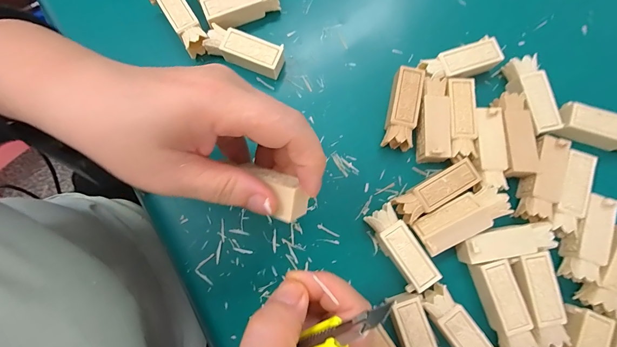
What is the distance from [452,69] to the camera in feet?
0.786

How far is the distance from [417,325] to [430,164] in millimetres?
116

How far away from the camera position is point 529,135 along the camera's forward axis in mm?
229

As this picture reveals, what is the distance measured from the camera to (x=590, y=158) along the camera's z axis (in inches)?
8.91

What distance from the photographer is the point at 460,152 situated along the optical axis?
229mm

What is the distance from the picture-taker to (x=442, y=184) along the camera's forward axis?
0.735ft

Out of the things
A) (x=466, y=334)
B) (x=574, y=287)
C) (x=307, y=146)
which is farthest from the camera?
(x=574, y=287)

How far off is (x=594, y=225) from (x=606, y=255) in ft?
0.069

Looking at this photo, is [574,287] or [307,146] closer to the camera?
[307,146]

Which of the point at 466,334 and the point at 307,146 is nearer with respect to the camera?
the point at 307,146

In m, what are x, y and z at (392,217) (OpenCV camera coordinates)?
(0.059, 0.031, 0.221)

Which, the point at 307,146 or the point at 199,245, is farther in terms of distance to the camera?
the point at 199,245

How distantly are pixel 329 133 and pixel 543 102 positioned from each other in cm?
16.0

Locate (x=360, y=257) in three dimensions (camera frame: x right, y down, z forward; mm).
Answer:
(38, 62, 233)

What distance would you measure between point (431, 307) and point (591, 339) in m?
0.105

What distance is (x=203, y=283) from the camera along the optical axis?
22.8cm

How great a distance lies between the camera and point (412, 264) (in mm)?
215

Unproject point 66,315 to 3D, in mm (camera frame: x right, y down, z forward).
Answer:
(-122, 71, 157)

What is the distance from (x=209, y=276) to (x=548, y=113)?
0.910ft

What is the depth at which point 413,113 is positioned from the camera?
233 mm

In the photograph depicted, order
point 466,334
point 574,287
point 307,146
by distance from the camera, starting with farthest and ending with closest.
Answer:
1. point 574,287
2. point 466,334
3. point 307,146

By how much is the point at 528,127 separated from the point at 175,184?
0.243 m

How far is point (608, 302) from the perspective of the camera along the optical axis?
8.27 inches
